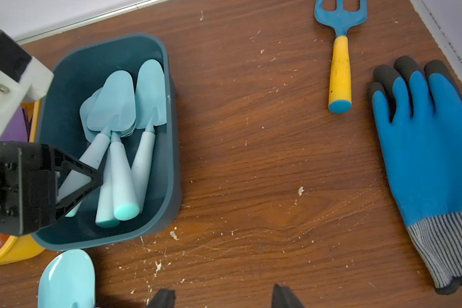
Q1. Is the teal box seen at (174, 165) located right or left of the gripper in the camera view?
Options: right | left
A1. left

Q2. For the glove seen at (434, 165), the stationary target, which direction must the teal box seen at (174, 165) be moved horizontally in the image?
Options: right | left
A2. right

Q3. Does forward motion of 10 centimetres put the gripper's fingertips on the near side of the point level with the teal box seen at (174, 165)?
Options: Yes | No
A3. Yes

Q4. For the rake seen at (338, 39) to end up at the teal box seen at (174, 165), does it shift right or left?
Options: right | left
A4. left

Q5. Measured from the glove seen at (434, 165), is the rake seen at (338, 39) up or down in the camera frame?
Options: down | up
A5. up

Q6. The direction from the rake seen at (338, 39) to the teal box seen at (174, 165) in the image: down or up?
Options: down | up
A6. down

